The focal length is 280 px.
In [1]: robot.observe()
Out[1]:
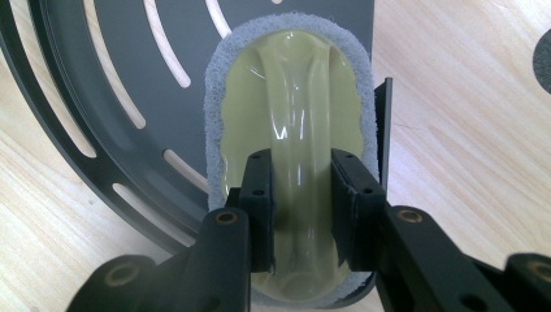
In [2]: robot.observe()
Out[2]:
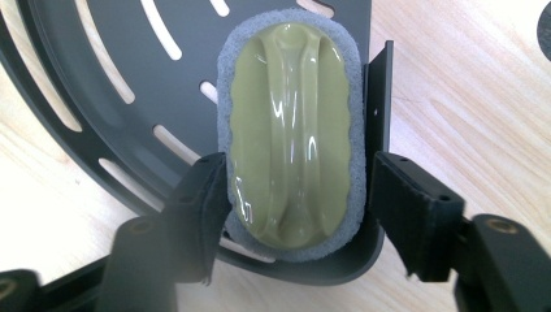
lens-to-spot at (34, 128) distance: 18.2 cm
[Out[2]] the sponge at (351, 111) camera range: 14.4 cm
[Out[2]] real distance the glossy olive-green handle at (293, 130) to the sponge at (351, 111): 3.6 cm
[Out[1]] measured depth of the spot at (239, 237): 6.4 cm
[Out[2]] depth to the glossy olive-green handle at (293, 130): 12.9 cm
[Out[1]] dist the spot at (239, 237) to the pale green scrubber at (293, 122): 4.3 cm
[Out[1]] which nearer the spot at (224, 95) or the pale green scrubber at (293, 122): the pale green scrubber at (293, 122)
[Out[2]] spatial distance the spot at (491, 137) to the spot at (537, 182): 3.9 cm
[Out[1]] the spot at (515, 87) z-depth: 17.8 cm
